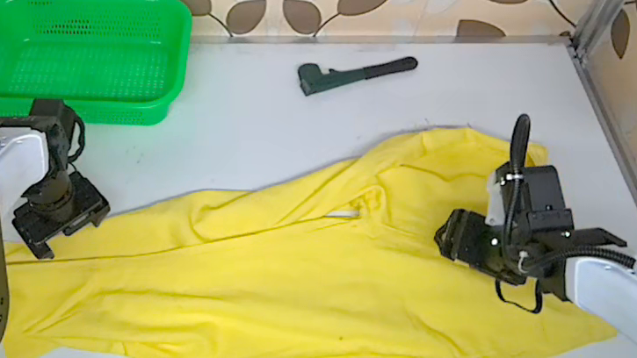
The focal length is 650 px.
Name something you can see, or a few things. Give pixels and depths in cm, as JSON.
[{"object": "dark green pipe wrench", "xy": [312, 79], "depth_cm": 115.6}]
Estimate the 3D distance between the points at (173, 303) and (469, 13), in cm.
77.1
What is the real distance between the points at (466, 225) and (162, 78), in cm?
58.4
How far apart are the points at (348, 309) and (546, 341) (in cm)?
26.6
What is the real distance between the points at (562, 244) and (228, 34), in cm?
75.9
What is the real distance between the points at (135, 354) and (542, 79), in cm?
85.6
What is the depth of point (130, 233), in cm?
97.2
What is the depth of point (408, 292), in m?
0.911
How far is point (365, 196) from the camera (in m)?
0.984
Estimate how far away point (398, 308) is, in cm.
90.3
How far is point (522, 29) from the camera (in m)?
1.250
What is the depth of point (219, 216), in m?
0.976
